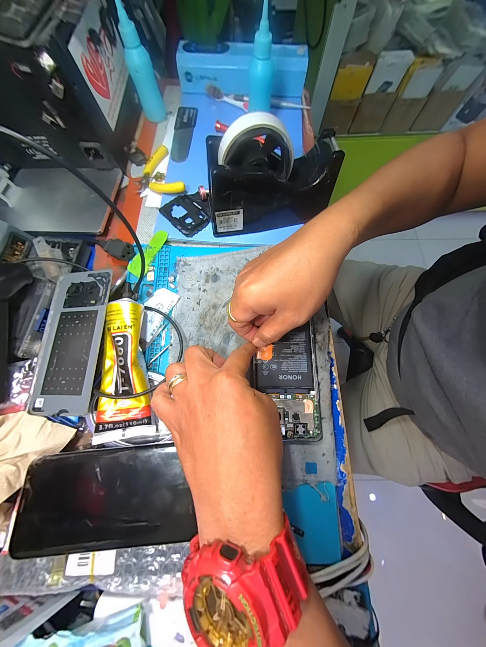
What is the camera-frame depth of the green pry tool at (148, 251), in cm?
27.7
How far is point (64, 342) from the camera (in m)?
0.226
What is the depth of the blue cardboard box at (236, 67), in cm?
34.3
